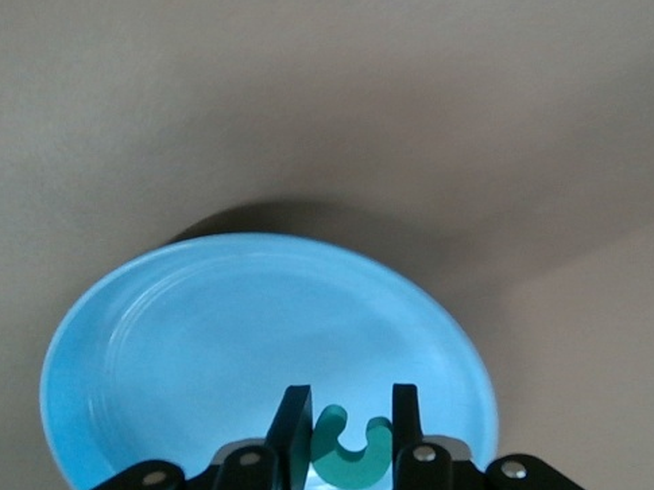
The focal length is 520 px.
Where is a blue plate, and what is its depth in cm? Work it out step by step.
Position in the image: (171, 364)
Edge pixels: (44, 370), (469, 342)
Size in the image = √((469 − 44)² + (370 − 342)²) = 426 px
Physical size ≈ 17.7 cm
Depth = focal length × physical size / size in the image = 520 × 17.7 / 426 = 21.6 cm
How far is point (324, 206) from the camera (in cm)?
21.8
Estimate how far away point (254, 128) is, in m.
0.206
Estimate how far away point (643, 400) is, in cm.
25.6
